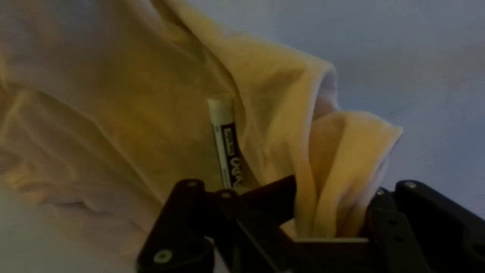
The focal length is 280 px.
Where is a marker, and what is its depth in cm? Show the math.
Pixel: (219, 102)
Edge pixels: (216, 143), (237, 139)
Apparent size = √((237 - 216)² + (143 - 139)²) = 21 px
True size ≈ 1.5 cm
Distance = focal length × true size / apparent size = 280 × 1.5 / 21 = 20.0 cm
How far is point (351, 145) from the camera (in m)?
0.13
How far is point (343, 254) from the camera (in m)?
0.09
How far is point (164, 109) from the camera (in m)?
0.21
